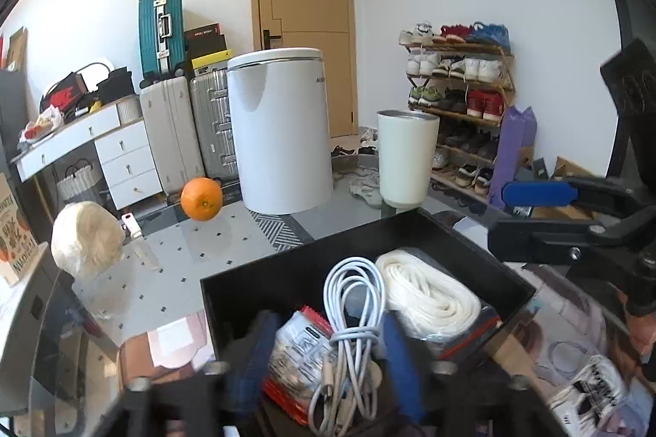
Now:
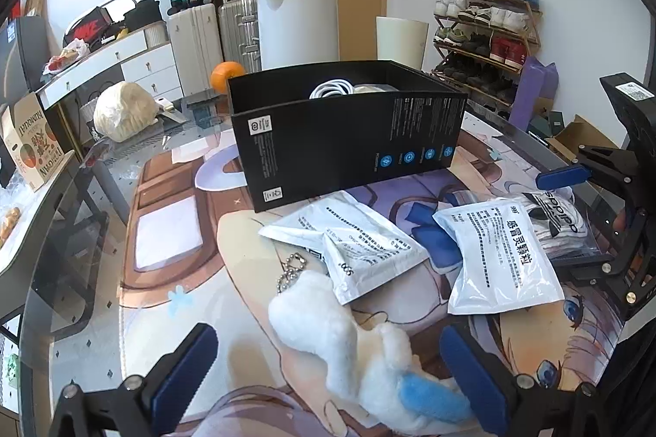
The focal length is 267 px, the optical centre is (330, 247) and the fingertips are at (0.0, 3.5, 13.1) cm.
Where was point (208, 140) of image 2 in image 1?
[191, 326]
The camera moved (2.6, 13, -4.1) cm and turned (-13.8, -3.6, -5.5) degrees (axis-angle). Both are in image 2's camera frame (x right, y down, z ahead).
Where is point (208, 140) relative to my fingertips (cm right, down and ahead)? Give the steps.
In image 1: (191, 326)
Lens distortion: too large to triangulate
Depth by eye ≈ 26.6 cm
Right of the camera ≈ -14.0 cm
Down from the camera ≈ -12.3 cm
Offset = (right, down, depth) - fingertips = (-14.0, -12.3, 26.6) - (0.0, 3.5, 13.1) = (-14.0, -15.8, 13.5) cm
If I closed now, would that point be between the fingertips? no
